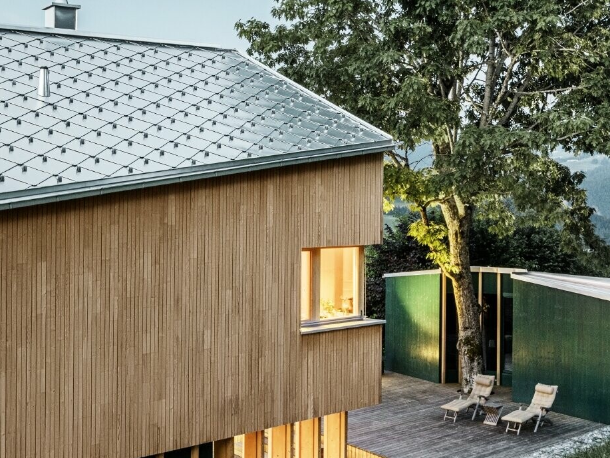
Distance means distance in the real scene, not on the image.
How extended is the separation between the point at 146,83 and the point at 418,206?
23.7ft

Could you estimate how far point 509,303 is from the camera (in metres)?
17.2

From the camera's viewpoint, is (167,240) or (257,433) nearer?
(167,240)

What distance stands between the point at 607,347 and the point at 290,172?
707 centimetres

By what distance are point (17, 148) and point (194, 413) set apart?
3.35m

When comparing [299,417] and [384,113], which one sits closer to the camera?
[299,417]

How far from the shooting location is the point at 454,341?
17.6 metres

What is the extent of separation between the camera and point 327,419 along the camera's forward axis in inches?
418

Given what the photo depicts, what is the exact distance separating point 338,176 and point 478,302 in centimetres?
791

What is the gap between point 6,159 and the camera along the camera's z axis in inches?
284

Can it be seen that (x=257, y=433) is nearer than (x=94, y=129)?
No

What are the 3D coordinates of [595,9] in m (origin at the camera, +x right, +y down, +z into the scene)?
(4.61, -3.52, 13.40)

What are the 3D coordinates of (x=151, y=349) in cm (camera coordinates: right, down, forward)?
(-157, 122, 829)

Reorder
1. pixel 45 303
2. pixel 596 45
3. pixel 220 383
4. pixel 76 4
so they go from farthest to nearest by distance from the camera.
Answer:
pixel 596 45 > pixel 76 4 > pixel 220 383 > pixel 45 303

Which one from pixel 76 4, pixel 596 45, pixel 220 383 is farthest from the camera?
pixel 596 45

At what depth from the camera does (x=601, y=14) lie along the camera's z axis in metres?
13.4

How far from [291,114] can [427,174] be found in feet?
15.9

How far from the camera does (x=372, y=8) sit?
1481 cm

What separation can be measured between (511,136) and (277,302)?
20.1 feet

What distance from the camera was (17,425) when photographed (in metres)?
7.32

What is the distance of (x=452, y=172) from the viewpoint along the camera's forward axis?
1396 cm

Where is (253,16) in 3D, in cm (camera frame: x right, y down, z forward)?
(-104, -427, 1634)

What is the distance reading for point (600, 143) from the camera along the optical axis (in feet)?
45.3
